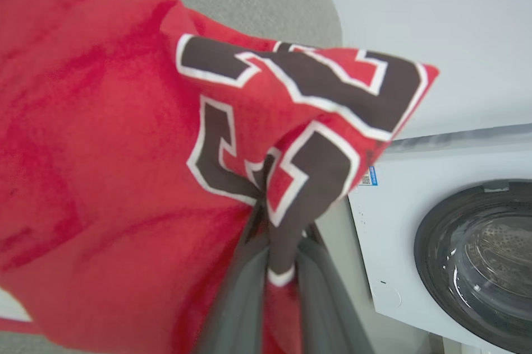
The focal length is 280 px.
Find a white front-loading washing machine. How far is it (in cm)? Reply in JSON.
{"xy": [513, 266], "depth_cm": 65.9}
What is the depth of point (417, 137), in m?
0.838
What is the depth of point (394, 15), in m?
0.509
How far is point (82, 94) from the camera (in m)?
0.105
